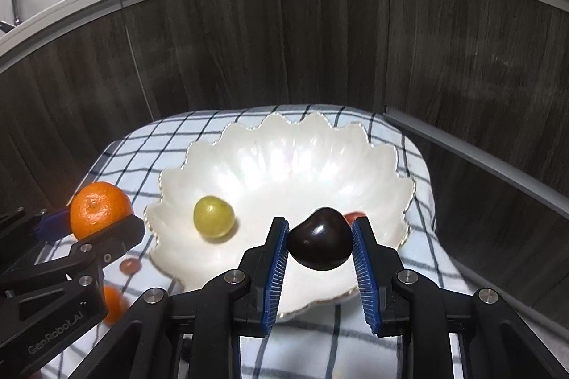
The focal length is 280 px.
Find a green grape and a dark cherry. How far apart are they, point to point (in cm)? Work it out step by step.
Green grape: at (213, 217), depth ≈ 27.0 cm
Dark cherry: at (320, 239), depth ≈ 10.8 cm
Gap across the image ≈ 11.9 cm
Depth gap = 27.0 − 10.8 = 16.2 cm
Distance = √(gap across the image² + depth gap²) = √(11.9² + 16.2²) = 20.1 cm
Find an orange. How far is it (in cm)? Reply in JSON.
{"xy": [99, 207], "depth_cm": 11.8}
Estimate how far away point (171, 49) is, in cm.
57.9
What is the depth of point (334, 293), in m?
0.213
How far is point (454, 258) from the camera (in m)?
0.646
